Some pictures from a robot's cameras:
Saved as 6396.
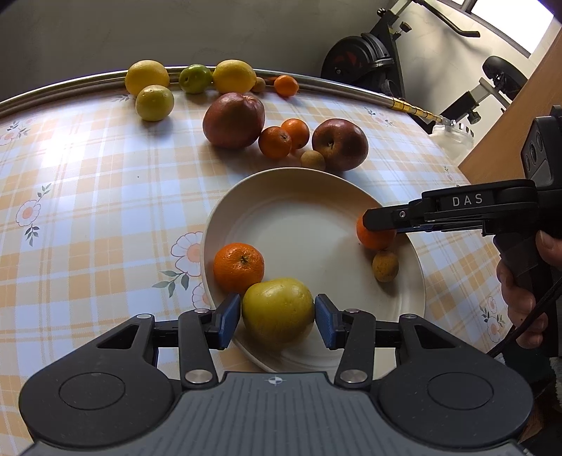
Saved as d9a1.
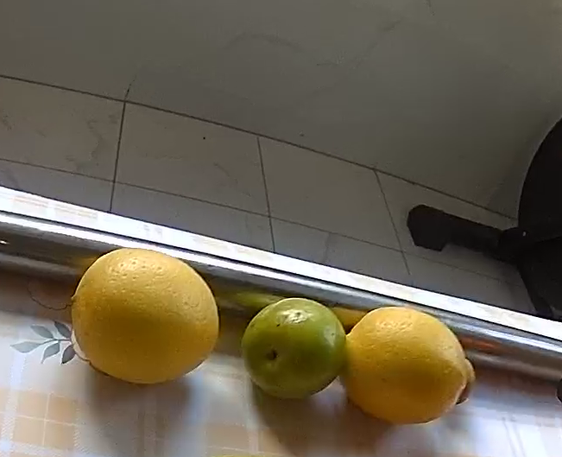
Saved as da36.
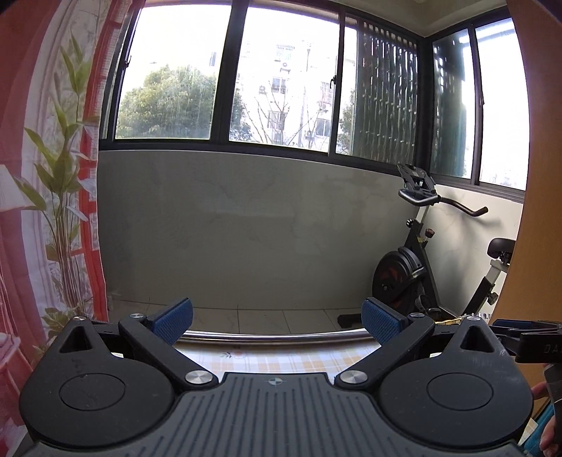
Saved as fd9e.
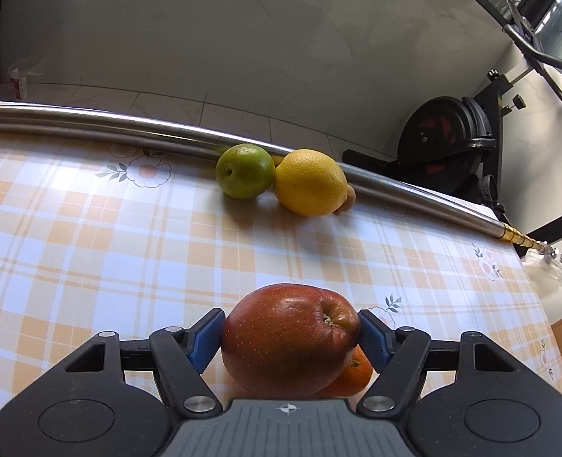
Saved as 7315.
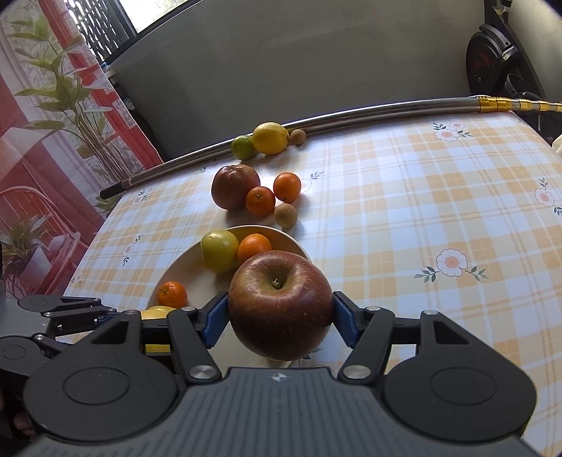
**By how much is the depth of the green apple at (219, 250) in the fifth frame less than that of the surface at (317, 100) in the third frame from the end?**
52.4 inches

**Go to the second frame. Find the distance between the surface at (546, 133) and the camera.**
59.0 inches

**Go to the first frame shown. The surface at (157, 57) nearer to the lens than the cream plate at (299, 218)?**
No

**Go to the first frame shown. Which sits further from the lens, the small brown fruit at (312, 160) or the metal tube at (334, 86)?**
The metal tube

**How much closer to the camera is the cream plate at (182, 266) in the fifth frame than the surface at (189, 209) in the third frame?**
47.5 inches

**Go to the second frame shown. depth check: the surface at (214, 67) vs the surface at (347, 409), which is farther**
The surface at (214, 67)

